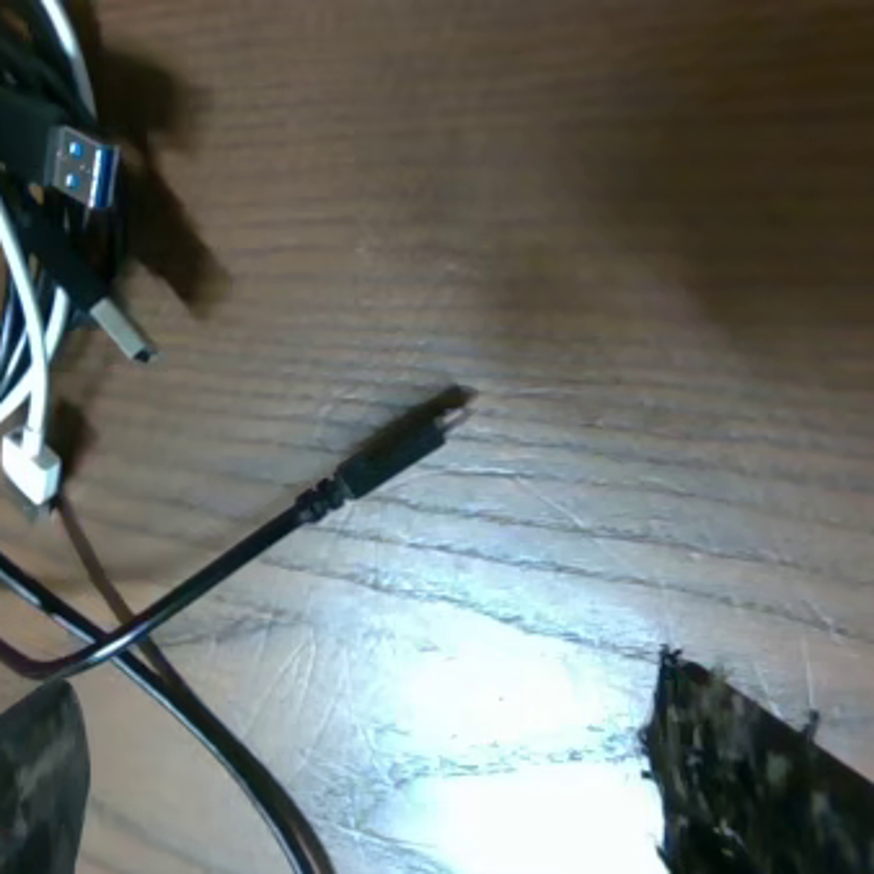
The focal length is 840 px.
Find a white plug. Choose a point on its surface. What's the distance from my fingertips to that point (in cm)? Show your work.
Where the fingertips would meet: pixel (344, 769), depth ≈ 9.5 cm
White plug: pixel (29, 464), depth ≈ 19.4 cm
Forward = object depth − fingertip depth = 19.4 − 9.5 = 9.9 cm
Right of the fingertips ≈ -7.3 cm
Down from the fingertips ≈ -3.4 cm
Total distance = √(forward² + right² + down²) = √(9.9² + (-7.3)² + (-3.4)²) = 12.8 cm
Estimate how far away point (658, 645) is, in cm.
15.9
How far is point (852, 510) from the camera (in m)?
0.143
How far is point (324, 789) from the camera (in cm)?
19.2
